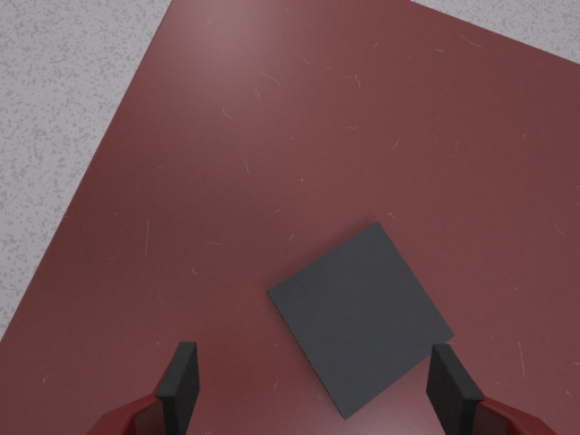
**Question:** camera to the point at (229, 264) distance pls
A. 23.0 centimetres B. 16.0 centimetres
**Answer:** A

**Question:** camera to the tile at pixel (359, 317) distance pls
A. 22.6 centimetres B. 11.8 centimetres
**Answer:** A

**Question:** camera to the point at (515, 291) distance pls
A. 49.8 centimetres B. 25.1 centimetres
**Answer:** B

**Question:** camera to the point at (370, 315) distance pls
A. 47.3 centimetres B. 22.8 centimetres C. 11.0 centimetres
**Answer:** B

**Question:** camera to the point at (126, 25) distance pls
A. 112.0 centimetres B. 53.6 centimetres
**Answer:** A

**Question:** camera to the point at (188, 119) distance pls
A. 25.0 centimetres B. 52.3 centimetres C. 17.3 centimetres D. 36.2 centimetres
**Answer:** A

